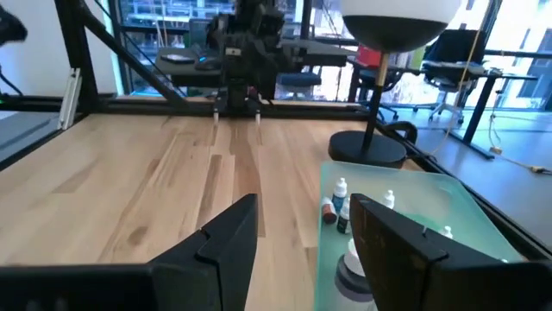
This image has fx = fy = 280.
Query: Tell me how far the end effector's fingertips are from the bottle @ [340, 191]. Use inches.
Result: Measured from the fingertips, the bottle @ [340, 191] is 11.4 inches away.
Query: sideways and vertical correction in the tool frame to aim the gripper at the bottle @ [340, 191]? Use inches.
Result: The sideways and vertical offset from the gripper's axis to the bottle @ [340, 191] is 2.8 inches right and 4.9 inches down.
